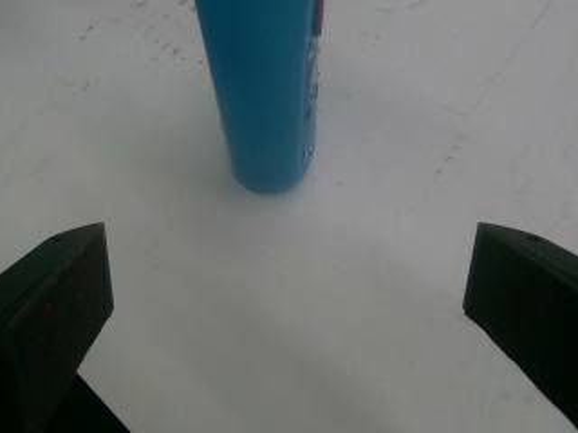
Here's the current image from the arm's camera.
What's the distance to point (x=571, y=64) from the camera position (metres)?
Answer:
Roughly 0.273 m.
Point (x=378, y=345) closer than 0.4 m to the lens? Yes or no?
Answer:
Yes.
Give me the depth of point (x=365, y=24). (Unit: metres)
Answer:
Roughly 0.294 m.
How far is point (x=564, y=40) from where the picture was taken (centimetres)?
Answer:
Roughly 28.1 cm.
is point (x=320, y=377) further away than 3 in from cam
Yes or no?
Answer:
Yes.
